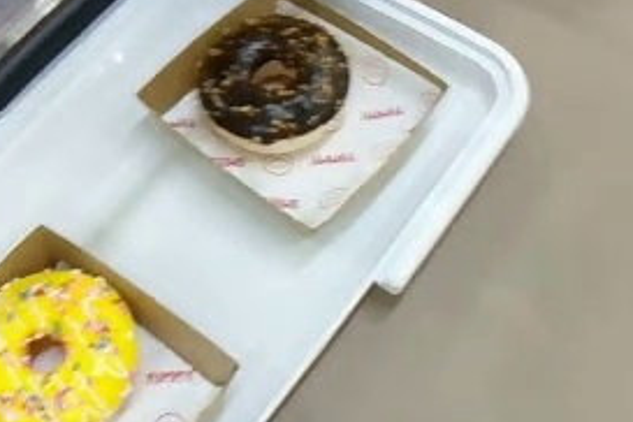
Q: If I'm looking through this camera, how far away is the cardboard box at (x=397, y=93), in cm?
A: About 51.2 cm.
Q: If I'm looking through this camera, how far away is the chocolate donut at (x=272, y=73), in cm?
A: About 50.2 cm.
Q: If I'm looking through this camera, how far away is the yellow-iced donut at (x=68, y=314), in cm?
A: About 43.0 cm.
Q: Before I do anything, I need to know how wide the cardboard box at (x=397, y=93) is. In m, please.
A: About 0.142 m.
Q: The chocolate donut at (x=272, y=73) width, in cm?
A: About 8.9 cm.
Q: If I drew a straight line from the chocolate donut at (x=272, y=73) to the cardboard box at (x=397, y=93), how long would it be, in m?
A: About 0.080 m.
